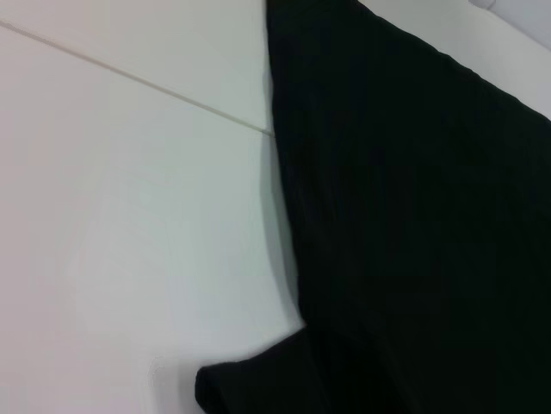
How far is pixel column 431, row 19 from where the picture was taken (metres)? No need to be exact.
0.68 metres.
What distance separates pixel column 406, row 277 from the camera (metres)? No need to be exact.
0.32 metres.
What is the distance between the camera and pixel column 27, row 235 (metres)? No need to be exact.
0.21 metres.
